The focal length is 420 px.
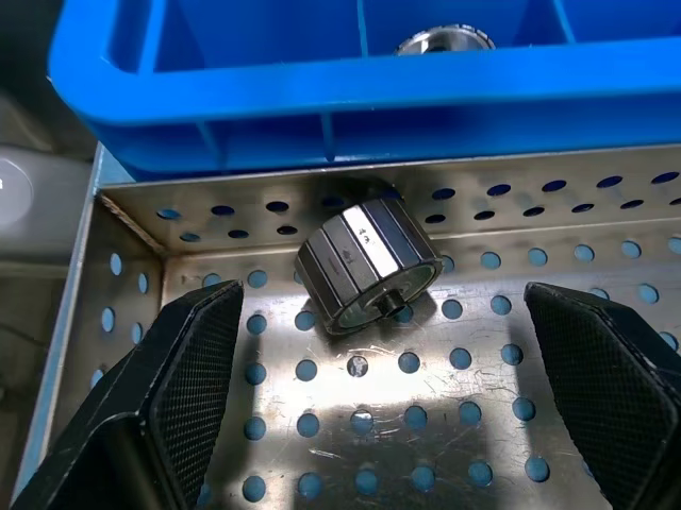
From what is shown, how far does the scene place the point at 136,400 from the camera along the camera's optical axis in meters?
0.059

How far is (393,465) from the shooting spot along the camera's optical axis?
104 mm

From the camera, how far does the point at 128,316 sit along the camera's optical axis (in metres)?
0.107

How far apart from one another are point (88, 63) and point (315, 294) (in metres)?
0.070

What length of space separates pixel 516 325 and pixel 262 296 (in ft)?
0.236

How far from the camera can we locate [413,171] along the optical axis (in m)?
0.097

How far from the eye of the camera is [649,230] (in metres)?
0.126

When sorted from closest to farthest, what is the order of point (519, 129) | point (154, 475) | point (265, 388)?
point (154, 475)
point (519, 129)
point (265, 388)

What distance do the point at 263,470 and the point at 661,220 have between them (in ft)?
0.449

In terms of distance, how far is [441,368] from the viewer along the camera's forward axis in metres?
0.111

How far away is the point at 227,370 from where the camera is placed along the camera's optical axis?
0.089 m

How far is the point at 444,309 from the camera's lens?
118 mm

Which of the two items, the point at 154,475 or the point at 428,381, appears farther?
the point at 428,381

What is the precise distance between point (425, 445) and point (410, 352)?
0.93 inches

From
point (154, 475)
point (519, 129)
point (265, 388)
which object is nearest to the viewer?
point (154, 475)

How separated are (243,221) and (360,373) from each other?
0.052 m

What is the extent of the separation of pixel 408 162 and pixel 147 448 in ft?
0.249

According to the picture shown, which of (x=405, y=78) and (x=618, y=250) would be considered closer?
(x=405, y=78)

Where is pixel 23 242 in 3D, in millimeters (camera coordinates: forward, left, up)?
(281, 211, 12)

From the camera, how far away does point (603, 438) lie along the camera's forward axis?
0.238ft

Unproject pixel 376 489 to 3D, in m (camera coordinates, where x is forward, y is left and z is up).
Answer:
(0.103, -0.010, -0.056)

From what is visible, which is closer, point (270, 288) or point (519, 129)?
point (519, 129)

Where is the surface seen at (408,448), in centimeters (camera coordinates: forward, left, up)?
(10.5, -1.9, -4.8)
